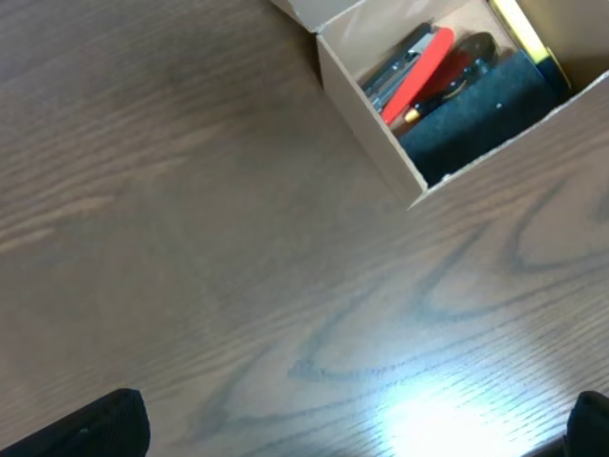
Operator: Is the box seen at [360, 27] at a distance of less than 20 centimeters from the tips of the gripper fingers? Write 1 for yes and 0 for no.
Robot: 0
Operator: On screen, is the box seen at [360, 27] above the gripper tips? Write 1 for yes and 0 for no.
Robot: 1
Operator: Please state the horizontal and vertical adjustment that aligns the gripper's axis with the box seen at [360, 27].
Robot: right by 0.5 centimeters, then up by 7.4 centimeters
